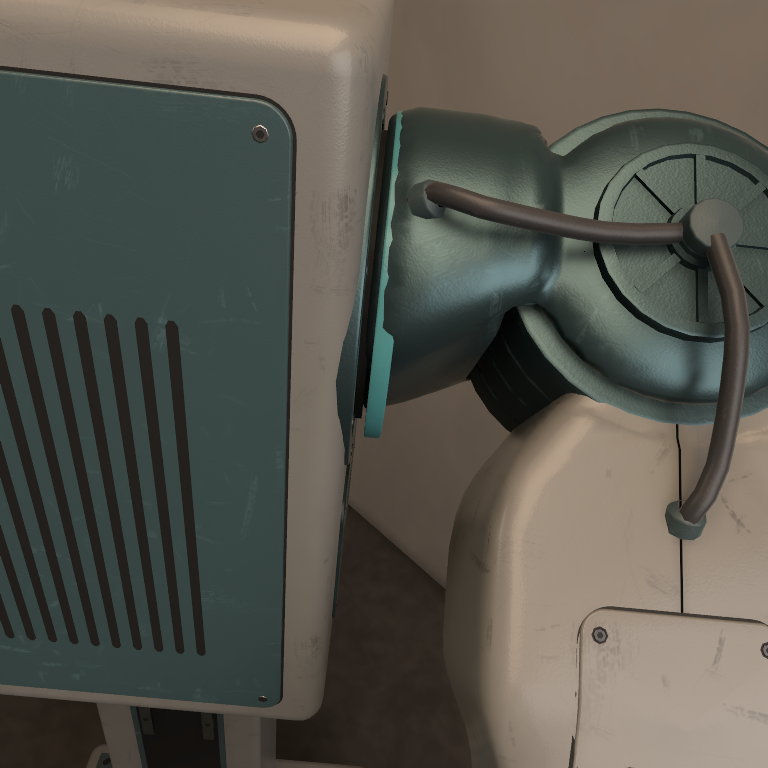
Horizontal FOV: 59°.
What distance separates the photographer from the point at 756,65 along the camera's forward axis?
33.23 inches

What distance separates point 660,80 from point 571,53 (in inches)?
5.89

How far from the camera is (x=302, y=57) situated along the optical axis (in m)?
0.141

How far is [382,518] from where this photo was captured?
1.813 m

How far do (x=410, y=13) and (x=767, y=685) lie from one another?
1.269 meters

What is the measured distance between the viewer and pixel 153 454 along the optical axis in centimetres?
20.2

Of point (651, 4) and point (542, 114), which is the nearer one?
point (651, 4)

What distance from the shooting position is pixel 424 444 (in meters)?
1.577

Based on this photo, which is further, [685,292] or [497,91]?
[497,91]

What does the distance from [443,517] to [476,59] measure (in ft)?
3.241

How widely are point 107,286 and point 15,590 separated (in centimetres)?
13.5

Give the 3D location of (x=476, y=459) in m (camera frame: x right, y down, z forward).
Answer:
(0.200, 0.163, 1.462)

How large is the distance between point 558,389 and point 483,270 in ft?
0.148

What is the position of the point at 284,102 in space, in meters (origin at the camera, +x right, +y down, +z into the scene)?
(-0.021, -0.061, 0.146)

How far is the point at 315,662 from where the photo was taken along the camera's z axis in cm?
26.4

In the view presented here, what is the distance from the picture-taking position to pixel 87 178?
15.5 centimetres

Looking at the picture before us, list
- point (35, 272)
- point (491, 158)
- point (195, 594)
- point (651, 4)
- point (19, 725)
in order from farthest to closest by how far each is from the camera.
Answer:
point (19, 725), point (651, 4), point (195, 594), point (491, 158), point (35, 272)

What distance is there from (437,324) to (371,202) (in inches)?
1.52

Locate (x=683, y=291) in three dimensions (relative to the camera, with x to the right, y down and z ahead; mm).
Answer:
(84, -26, 189)

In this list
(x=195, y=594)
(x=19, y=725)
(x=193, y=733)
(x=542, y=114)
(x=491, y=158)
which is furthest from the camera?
(x=19, y=725)

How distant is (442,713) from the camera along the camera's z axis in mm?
1435

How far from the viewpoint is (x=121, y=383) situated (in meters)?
0.188

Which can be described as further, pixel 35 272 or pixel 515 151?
pixel 515 151
